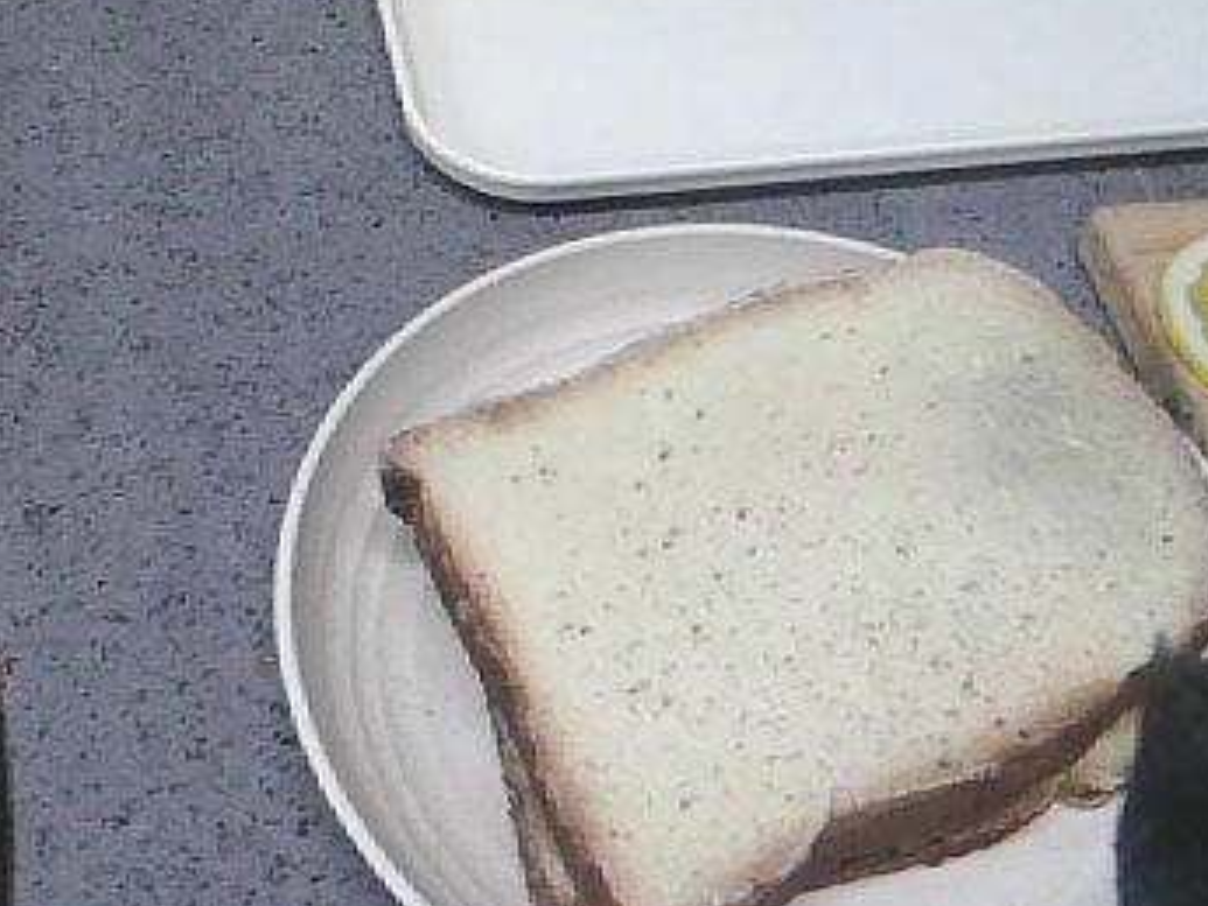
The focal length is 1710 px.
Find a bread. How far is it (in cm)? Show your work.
Location: (810, 578)
Edge pixels: (725, 312), (934, 857)
Size in pixels = sqrt((934 - 725)**2 + (857 - 312)**2) = 584 px
Real size ~ 10.9 cm
Depth = focal length * real size / size in pixels = 1710 * 10.9 / 584 = 31.9 cm
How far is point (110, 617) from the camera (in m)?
0.342
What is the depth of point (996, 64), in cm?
48.6
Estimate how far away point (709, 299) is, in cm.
39.8
